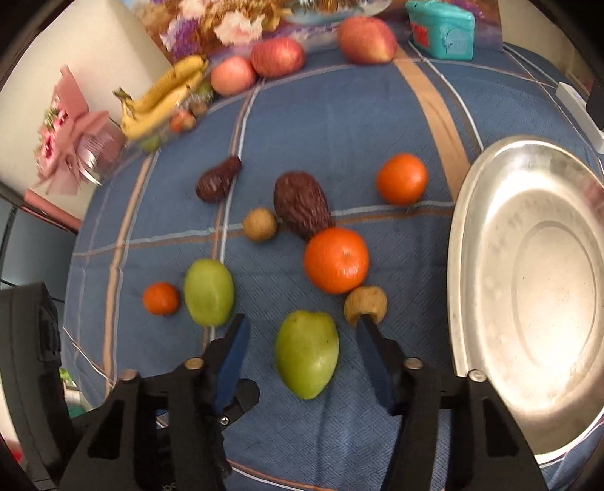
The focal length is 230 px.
The distance from the camera to the point at (229,227) is 0.200m.
The distance from the camera to the point at (407,97) is 0.166m.
The distance from the camera to the point at (449,321) is 0.093m.
